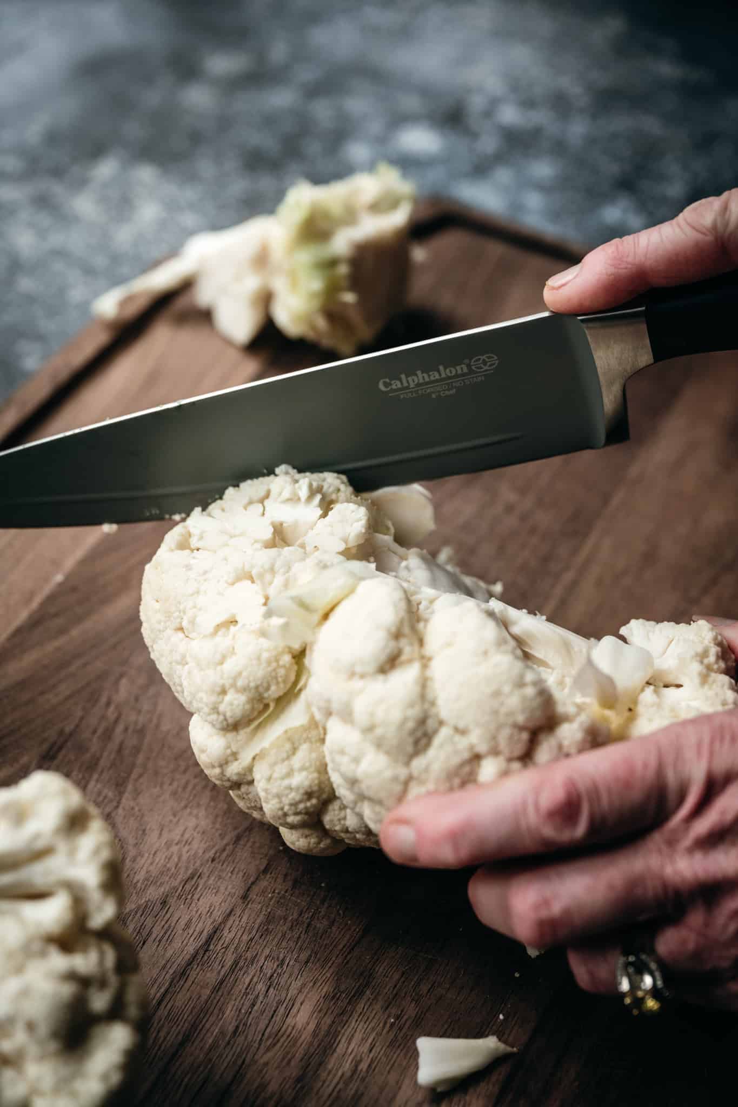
Prompt: What's the depth of the loose cauliflower fragment located at (x=298, y=265) in this frame?
Response: Roughly 0.595m.

Prompt: Looking at this photo, what's the depth of the ring with stone located at (x=640, y=982)?
Response: Its depth is about 0.398m.

Prompt: Checking: how far is point (x=429, y=445) from my camera right now?
Response: Somewhere near 0.480m.

Prompt: Along the viewing direction, how far away is the calphalon logo?
Response: Looks like 0.459m.

Prompt: what depth is the knife bolster at
Response: Looks like 0.450m.

